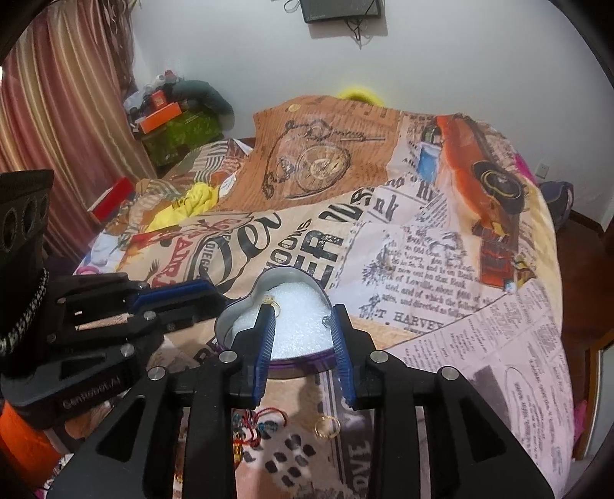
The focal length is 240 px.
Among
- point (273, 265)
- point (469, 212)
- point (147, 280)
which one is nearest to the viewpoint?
point (273, 265)

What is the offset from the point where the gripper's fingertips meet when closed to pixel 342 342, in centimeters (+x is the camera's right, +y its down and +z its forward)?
(1.6, -0.2, -4.2)

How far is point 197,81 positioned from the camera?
1.157 m

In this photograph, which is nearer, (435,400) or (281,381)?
(435,400)

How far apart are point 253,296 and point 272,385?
8.1cm

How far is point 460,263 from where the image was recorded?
209 mm

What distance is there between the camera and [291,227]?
31.4 centimetres

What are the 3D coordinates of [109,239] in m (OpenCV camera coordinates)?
(-0.705, -0.052, 0.672)

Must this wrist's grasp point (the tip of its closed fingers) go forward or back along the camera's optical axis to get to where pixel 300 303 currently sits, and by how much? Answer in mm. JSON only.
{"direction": "forward", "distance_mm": 76}

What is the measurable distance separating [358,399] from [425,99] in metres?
1.382

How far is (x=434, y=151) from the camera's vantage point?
0.473 meters

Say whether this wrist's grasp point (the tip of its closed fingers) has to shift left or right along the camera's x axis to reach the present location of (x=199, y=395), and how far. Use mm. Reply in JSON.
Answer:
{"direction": "left", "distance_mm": 30}

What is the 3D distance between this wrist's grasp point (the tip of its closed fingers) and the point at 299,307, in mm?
75

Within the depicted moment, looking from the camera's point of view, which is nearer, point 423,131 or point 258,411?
point 258,411

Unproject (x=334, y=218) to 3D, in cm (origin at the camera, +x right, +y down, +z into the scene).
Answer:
(4.2, -4.3, 28.3)

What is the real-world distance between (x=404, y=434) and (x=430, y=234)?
241 mm

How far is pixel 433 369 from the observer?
15.1 centimetres

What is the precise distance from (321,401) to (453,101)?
54.82 inches

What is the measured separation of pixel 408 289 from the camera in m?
0.210

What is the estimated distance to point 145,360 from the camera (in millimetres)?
79

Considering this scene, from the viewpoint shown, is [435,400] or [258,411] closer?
[435,400]

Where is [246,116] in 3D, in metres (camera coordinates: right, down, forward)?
(-0.371, -0.960, 1.435)

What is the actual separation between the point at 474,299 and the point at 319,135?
0.480 metres

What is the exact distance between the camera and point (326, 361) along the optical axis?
166 millimetres

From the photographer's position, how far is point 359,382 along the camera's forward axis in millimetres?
68

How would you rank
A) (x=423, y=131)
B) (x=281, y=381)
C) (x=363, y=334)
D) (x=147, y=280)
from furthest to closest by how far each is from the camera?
(x=423, y=131) → (x=147, y=280) → (x=281, y=381) → (x=363, y=334)

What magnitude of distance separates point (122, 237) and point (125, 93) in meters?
1.576
